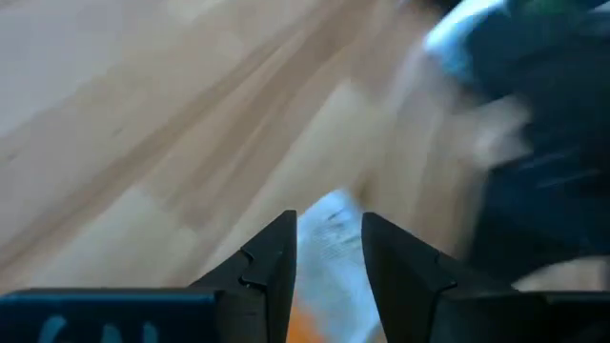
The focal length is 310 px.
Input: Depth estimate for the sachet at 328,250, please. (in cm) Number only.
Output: 15.1
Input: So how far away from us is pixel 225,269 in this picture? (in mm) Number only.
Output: 64
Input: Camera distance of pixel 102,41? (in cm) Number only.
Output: 13.3
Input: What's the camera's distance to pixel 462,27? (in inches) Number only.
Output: 9.5
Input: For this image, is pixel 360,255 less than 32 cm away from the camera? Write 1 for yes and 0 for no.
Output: 1
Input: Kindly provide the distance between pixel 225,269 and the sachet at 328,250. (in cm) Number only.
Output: 9.3
